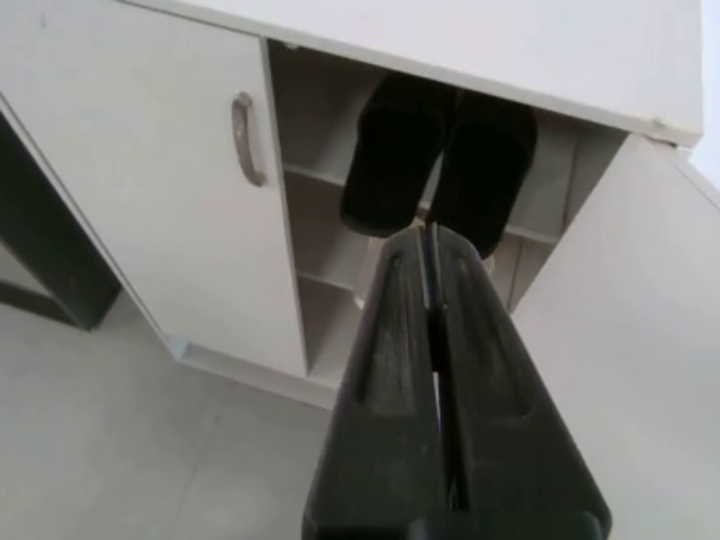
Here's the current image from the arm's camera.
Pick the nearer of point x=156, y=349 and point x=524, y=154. point x=524, y=154
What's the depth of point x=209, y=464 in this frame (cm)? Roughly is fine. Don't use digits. one hundred four centimetres
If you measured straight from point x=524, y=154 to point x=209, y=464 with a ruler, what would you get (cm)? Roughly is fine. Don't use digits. eighty-one centimetres
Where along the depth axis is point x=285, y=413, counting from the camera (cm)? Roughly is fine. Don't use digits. one hundred eight centimetres
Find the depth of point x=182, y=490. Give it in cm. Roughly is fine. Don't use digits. one hundred two centimetres
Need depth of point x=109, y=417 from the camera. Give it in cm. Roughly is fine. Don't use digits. one hundred seven centimetres
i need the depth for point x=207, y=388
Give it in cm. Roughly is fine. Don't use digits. one hundred ten centimetres
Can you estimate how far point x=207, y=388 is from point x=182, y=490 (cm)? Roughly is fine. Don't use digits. nineteen centimetres
